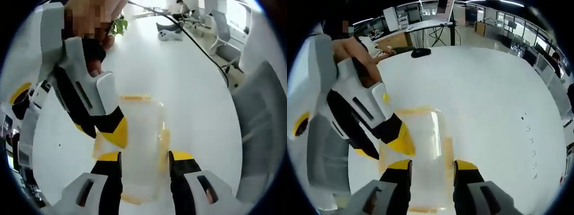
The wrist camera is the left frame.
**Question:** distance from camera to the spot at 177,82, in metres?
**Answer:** 0.258 m

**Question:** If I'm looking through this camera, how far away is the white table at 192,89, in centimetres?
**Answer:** 23.7 cm

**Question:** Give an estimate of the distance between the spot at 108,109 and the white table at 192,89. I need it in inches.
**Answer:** 9.3 in

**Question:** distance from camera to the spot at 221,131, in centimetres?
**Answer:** 16.8 cm

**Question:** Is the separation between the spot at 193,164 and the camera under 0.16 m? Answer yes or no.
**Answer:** yes

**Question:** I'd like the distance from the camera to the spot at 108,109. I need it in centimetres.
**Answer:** 7.1 cm

